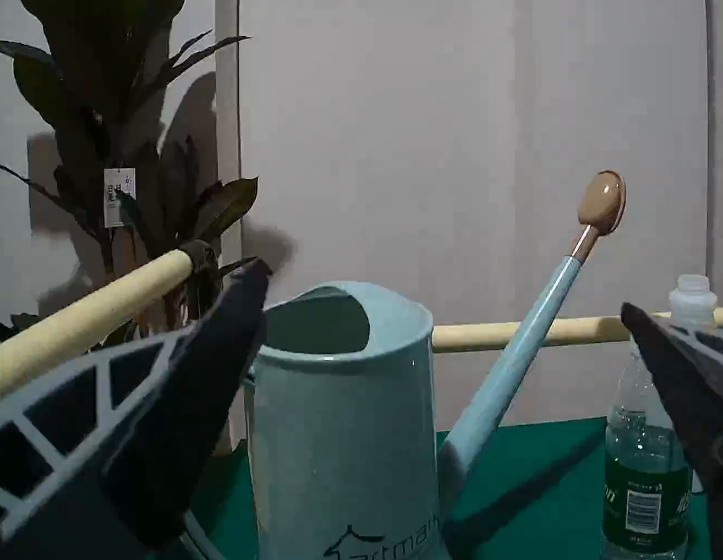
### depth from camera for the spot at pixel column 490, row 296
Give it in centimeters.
157.8 cm

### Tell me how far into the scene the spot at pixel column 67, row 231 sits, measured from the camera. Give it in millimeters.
1380 mm

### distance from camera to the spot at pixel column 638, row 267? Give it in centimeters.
135.4 cm

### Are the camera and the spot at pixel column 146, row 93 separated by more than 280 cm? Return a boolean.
False

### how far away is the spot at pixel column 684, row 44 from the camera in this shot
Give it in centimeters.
121.0 cm

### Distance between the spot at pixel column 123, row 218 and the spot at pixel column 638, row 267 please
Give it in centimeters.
127.5 cm

